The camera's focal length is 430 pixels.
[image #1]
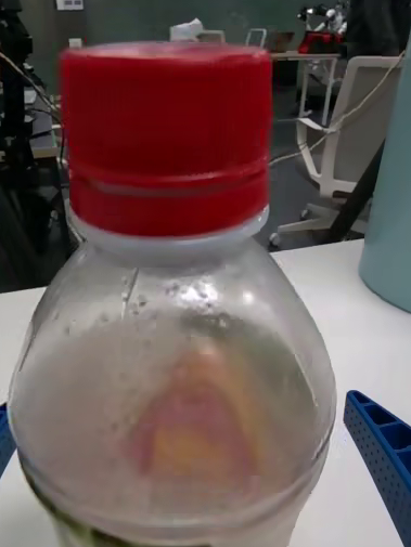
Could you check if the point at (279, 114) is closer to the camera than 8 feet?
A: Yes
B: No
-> B
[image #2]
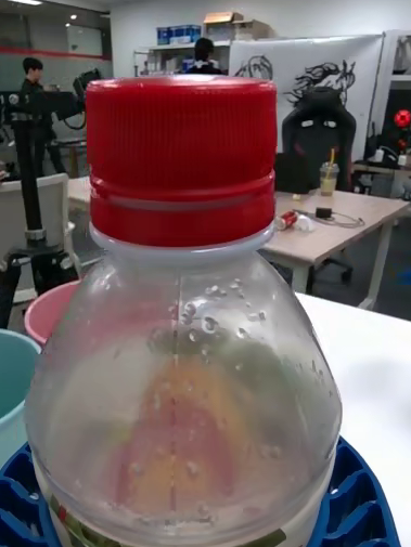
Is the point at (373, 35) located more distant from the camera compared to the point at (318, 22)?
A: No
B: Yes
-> A
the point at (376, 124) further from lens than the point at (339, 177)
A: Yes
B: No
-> A
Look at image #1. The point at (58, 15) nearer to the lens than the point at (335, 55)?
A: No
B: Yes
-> A
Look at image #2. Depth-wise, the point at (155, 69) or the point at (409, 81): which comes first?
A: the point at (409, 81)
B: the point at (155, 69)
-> A
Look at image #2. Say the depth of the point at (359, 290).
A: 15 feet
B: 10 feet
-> B
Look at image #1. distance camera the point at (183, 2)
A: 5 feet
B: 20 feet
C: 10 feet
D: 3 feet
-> B
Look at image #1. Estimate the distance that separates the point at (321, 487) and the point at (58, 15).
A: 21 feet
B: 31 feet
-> A
